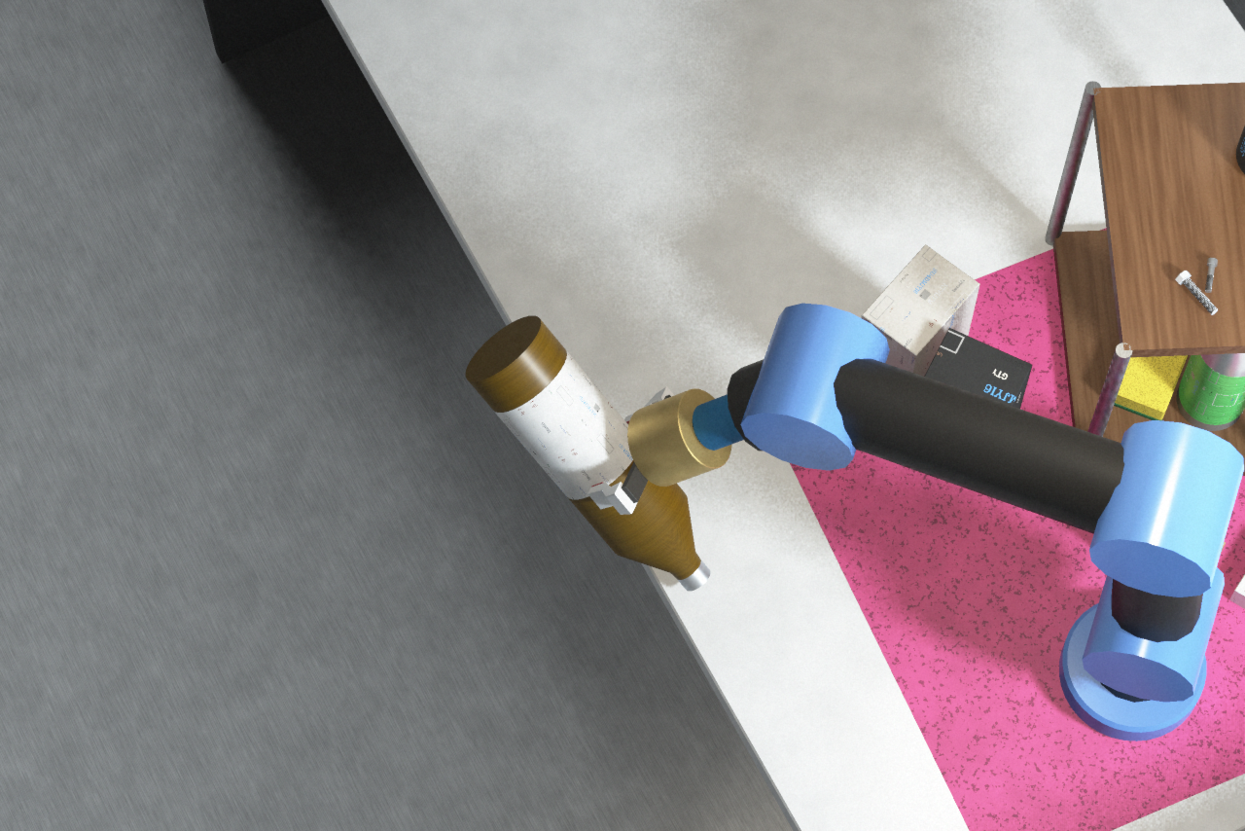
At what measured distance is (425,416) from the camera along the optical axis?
13.127ft

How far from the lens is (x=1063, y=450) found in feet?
8.412

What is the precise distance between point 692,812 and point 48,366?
3.427ft

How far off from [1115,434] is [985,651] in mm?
259

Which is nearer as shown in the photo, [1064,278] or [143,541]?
[1064,278]

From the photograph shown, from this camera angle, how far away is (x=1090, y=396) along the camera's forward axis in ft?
9.880

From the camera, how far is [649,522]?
285.7 centimetres

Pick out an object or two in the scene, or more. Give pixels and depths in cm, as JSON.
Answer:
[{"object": "bolt", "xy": [1195, 291], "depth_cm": 272.3}]

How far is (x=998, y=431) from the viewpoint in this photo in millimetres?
2592

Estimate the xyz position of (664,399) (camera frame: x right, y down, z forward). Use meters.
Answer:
(0.039, -0.015, 2.814)

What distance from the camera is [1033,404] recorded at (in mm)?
3026

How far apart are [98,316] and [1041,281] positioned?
1491 mm

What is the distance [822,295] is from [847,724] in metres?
0.453

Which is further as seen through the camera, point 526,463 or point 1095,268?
point 526,463

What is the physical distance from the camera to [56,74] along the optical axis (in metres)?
4.212

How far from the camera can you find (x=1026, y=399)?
3028mm

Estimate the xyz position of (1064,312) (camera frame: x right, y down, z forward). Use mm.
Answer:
(443, -103, 3048)

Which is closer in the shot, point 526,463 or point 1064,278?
point 1064,278
